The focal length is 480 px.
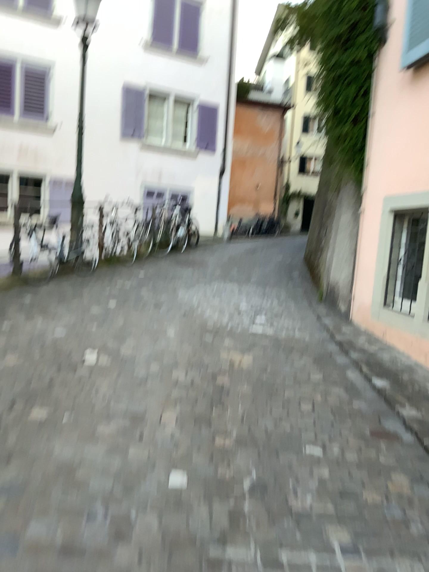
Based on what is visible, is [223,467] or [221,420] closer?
[223,467]

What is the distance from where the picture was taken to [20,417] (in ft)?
8.14

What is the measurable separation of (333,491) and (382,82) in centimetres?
391

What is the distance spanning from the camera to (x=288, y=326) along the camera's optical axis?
479 cm

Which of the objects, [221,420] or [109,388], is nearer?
[221,420]

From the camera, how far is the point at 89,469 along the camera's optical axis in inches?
83.2

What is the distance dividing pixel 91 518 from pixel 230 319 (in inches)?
122

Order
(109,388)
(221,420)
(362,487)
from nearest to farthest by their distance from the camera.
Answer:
(362,487)
(221,420)
(109,388)

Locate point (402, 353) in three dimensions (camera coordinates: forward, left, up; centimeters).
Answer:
(414, -164, -64)

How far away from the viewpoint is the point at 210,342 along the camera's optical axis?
4.09 m

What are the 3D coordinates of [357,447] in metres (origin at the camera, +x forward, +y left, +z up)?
(2.60, -0.78, -0.91)

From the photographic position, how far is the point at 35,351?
11.3 feet

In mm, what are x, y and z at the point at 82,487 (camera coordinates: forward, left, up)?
(1988, 545, -863)

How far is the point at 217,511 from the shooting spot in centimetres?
193

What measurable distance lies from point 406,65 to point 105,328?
3.55 metres

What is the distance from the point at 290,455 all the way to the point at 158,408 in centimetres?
81

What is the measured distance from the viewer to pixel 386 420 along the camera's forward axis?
2957 millimetres

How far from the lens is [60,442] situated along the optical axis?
7.52 feet

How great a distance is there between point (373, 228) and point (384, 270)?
445mm

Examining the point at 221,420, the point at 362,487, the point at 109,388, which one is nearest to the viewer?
the point at 362,487

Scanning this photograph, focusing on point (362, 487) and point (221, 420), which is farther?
point (221, 420)

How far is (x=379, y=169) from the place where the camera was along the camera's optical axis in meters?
4.72

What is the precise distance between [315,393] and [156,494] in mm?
1557
